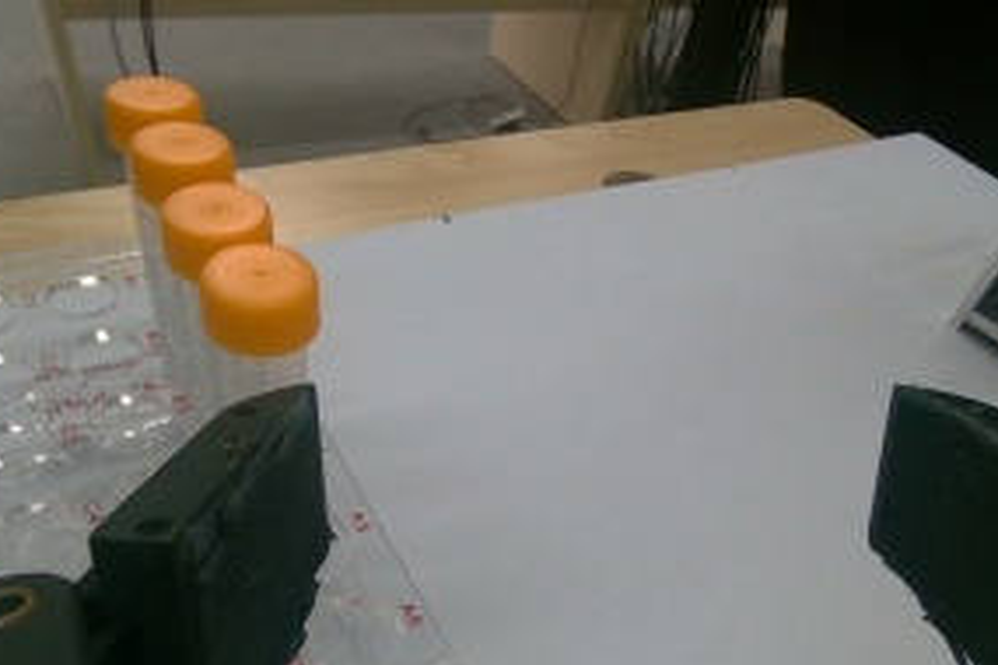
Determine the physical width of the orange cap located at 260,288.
1.9 cm.

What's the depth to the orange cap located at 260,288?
13.3 cm.

